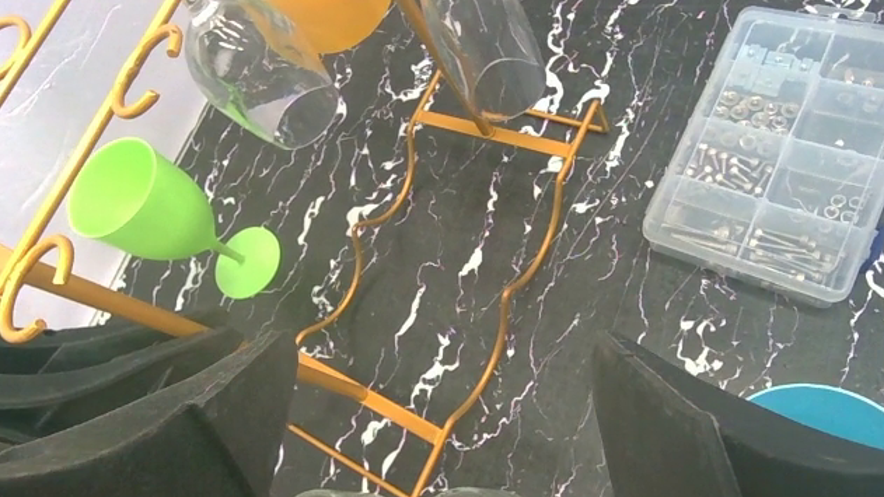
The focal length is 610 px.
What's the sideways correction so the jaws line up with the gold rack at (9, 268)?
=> 13.1 cm to the left
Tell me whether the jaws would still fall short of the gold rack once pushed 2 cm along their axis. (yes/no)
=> Yes
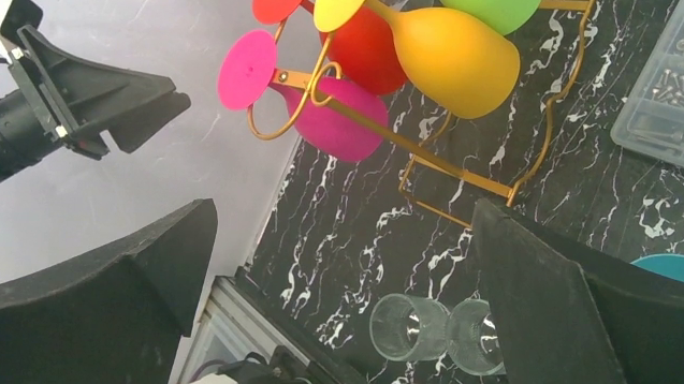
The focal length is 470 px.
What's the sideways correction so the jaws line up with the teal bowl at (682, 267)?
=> 23.3 cm to the right
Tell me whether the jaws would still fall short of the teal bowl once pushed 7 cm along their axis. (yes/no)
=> No
